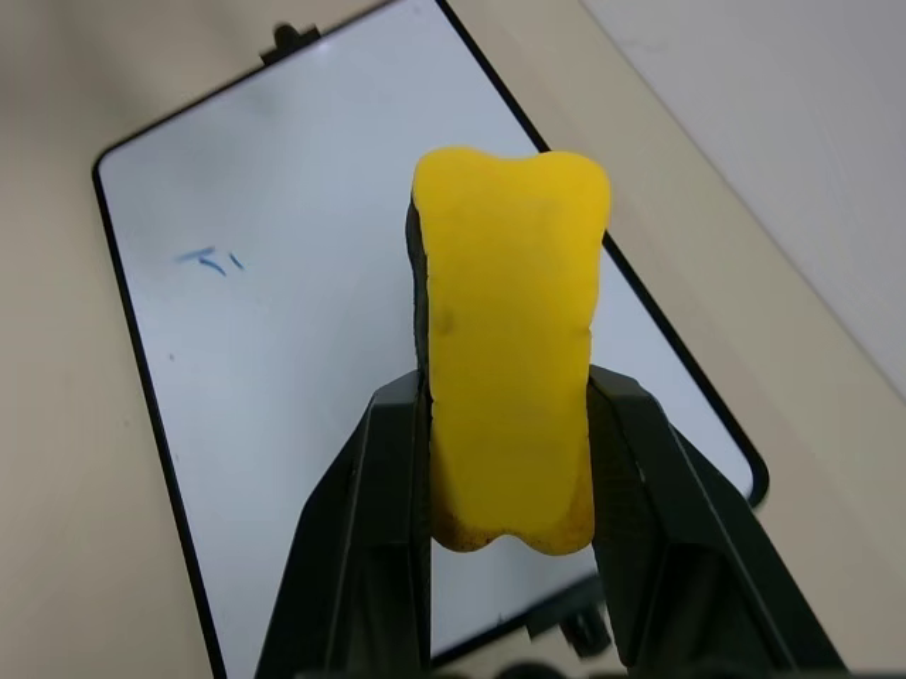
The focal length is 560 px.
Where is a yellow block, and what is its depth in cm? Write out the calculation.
Pixel: (511, 227)
Opposite edges: (501, 533), (512, 160)
Apparent size = sqrt((512 - 501)^2 + (533 - 160)^2) = 373 px
Actual size: about 6.0 cm
Depth = focal length * actual size / apparent size = 560 * 6.0 / 373 = 9.0 cm
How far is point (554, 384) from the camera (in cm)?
8.6
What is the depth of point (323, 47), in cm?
26.2
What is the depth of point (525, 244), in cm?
9.0
